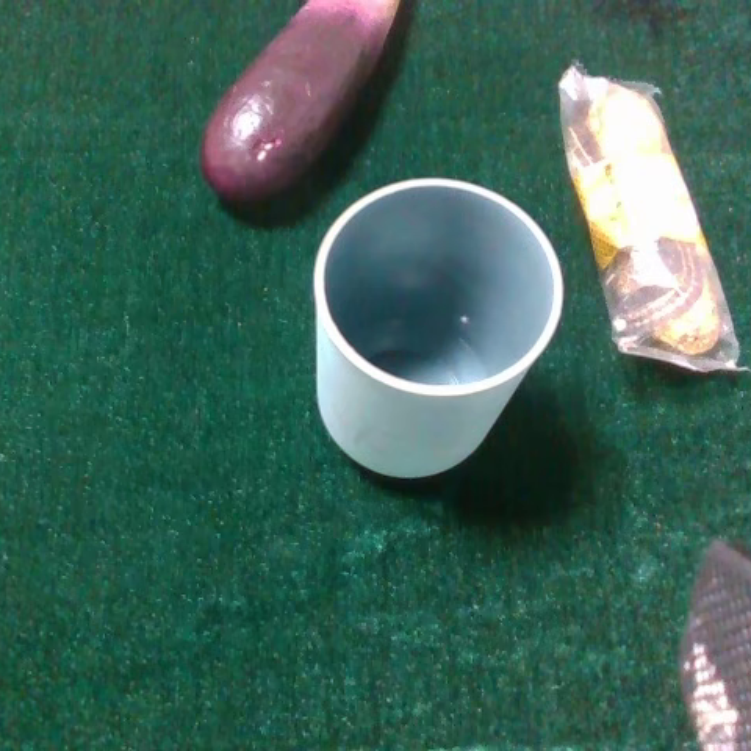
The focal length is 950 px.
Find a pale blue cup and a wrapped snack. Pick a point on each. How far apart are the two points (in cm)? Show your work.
Pale blue cup: at (434, 319), depth ≈ 36.5 cm
Wrapped snack: at (642, 219), depth ≈ 36.9 cm
Offset in the image plane ≈ 8.9 cm
Depth offset = 36.9 − 36.5 = 0.4 cm
Total distance = √(offset in the image plane² + depth offset²) = √(8.9² + 0.4²) = 8.9 cm
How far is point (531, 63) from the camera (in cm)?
44.2
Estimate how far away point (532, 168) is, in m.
0.420
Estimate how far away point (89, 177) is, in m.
0.422
